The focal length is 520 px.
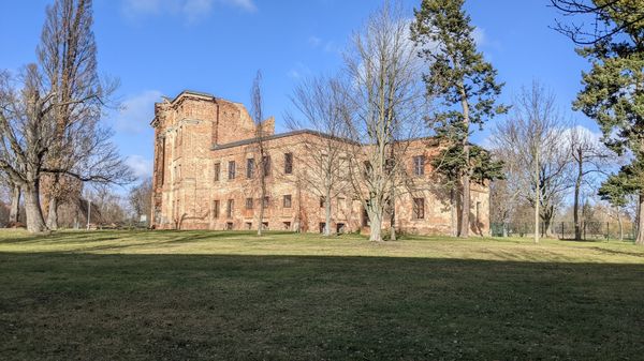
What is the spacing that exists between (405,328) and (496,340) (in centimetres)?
98

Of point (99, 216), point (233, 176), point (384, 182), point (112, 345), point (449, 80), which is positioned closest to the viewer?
point (112, 345)

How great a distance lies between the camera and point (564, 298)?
26.3ft

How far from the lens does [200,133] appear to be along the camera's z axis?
46281mm

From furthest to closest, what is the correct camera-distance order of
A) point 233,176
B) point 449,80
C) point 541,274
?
point 233,176, point 449,80, point 541,274

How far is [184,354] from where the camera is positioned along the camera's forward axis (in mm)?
4844

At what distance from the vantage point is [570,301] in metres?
7.75

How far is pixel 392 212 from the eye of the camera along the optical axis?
28.2 metres

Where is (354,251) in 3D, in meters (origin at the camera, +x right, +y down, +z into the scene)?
(1.06, 2.30, 16.88)

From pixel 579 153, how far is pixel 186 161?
33.2 m

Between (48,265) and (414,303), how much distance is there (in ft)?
26.6

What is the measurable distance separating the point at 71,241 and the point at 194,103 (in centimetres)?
2708

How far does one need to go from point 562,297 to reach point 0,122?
26.6 meters

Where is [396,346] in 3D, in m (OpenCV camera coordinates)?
(0.74, 1.64, 5.12)

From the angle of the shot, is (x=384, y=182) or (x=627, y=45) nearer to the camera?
(x=384, y=182)

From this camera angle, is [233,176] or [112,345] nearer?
[112,345]

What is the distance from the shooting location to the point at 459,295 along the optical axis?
26.4ft

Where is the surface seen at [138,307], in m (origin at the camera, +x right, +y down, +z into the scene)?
(-2.40, 1.67, 6.80)

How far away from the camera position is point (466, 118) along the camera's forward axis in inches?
1372

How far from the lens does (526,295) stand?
826 cm

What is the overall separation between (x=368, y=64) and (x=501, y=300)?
17247 millimetres

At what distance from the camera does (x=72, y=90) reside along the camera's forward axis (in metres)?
35.3
